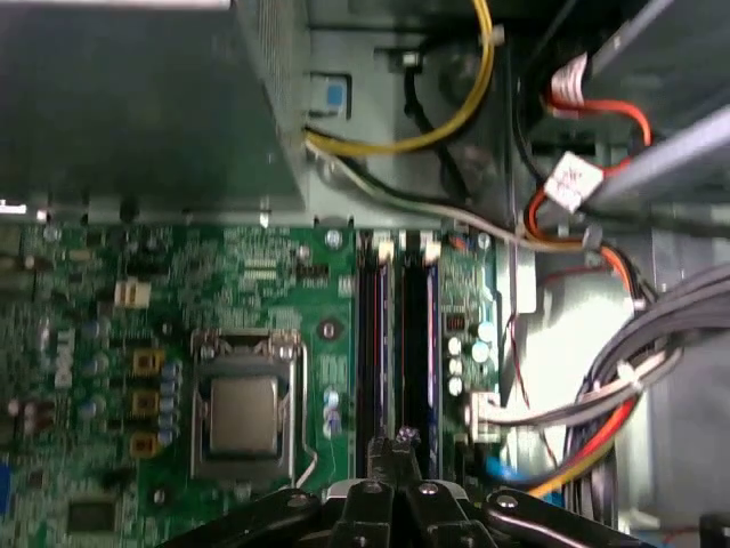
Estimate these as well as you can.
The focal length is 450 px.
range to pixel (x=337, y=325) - 8 inches
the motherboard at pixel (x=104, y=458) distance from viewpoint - 8 inches
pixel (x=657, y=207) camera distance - 6 inches
